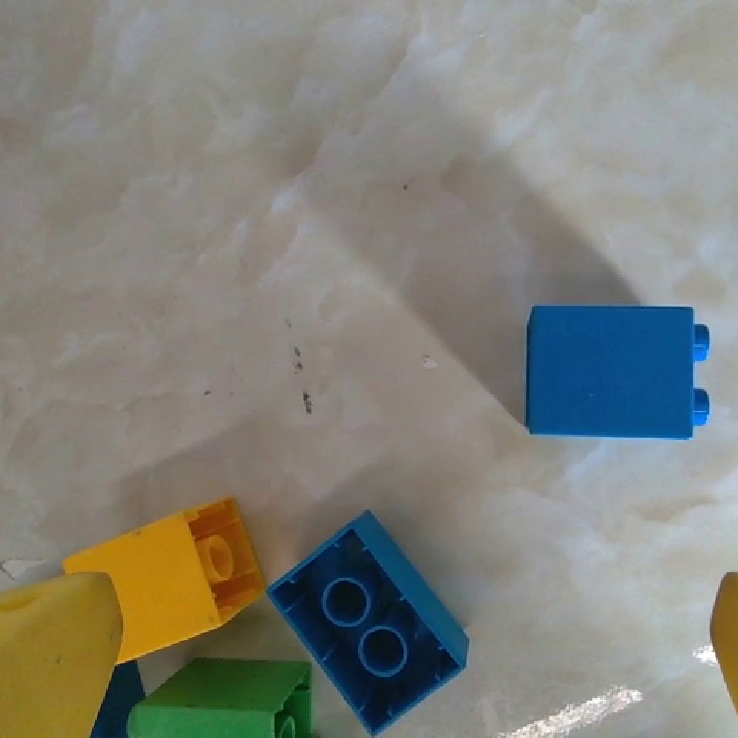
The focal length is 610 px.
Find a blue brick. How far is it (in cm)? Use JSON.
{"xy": [125, 691], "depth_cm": 18.4}
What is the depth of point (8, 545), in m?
0.201
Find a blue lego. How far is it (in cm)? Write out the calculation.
Pixel: (368, 615)
Edge pixels: (317, 551), (427, 695)
Span in the image = sqrt((427 - 317)^2 + (695 - 551)^2) = 181 px
Actual span ≈ 4.7 cm
Distance = focal length * actual span / span in the image = 610 * 4.7 / 181 = 15.8 cm
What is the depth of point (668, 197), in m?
0.176
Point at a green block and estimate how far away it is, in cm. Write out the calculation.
Pixel: (220, 698)
Edge pixels: (146, 698), (309, 698)
Span in the image = 309 - 146 = 163 px
Actual span ≈ 4.6 cm
Distance = focal length * actual span / span in the image = 610 * 4.6 / 163 = 17.2 cm
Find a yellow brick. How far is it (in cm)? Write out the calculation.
Pixel: (183, 569)
Edge pixels: (146, 526), (190, 636)
Span in the image = sqrt((190 - 146)^2 + (636 - 526)^2) = 118 px
Actual span ≈ 3.1 cm
Distance = focal length * actual span / span in the image = 610 * 3.1 / 118 = 16.0 cm
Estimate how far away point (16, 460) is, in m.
0.202
